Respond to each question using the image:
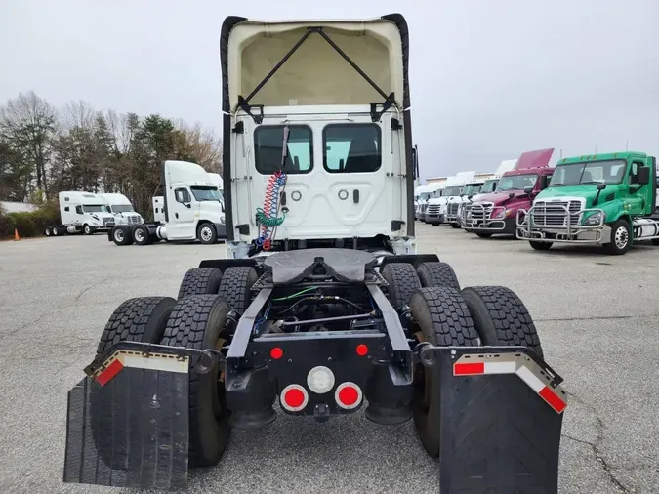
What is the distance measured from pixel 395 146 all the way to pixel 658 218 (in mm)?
11369

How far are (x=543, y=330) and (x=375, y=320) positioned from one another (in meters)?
3.14

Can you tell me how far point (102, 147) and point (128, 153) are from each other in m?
2.77

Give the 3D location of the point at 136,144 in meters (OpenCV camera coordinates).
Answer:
(-18.51, -9.86, 40.75)

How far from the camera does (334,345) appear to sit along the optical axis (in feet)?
6.61

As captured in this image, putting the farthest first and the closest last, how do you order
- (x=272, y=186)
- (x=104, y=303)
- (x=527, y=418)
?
1. (x=104, y=303)
2. (x=272, y=186)
3. (x=527, y=418)

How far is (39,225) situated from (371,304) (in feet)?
114

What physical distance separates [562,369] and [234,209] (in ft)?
12.0

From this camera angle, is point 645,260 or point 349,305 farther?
point 645,260

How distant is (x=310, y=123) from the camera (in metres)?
4.79

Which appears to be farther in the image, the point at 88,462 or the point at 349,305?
the point at 349,305

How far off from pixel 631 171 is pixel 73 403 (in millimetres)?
12879

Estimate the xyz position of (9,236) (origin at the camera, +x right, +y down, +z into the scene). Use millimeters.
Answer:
(-21428, -686, 28484)

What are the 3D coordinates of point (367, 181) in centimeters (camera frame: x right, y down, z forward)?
(44, -76, 489)

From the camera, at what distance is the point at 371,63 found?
491 cm

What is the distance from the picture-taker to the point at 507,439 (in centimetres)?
184

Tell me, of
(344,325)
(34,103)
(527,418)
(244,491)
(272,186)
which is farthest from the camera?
(34,103)

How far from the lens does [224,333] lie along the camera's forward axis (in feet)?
8.57

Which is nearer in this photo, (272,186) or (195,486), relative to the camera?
(195,486)

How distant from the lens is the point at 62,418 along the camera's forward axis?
3051 mm

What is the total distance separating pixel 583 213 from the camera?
10.5m

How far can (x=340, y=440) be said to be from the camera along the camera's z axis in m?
2.66

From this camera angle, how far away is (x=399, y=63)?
457cm
